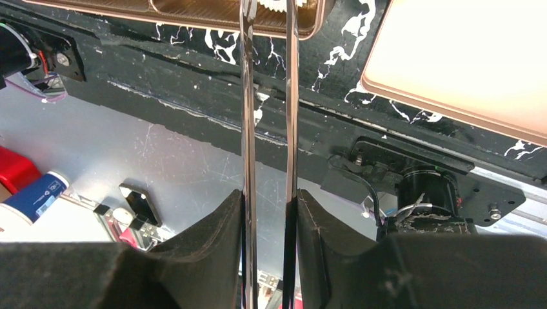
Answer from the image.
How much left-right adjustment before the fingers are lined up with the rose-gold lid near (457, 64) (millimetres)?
I'd say 167 mm right.
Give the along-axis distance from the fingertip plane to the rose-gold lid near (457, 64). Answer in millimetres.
Still 139 mm.
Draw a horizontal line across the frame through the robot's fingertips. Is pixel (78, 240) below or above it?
In the frame, pixel (78, 240) is below the robot's fingertips.
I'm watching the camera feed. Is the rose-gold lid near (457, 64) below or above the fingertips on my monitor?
In the picture, the rose-gold lid near (457, 64) is above the fingertips.
